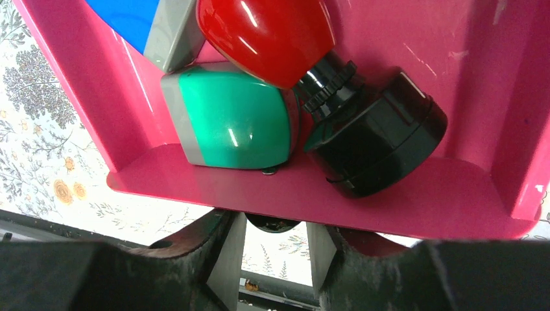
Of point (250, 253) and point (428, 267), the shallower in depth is point (428, 267).
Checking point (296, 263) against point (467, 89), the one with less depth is point (467, 89).
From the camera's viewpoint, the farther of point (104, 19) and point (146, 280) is point (104, 19).
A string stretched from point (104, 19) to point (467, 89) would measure 13 cm.
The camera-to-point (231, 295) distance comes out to 10 cm.
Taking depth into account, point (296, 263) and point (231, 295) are 18 cm apart.
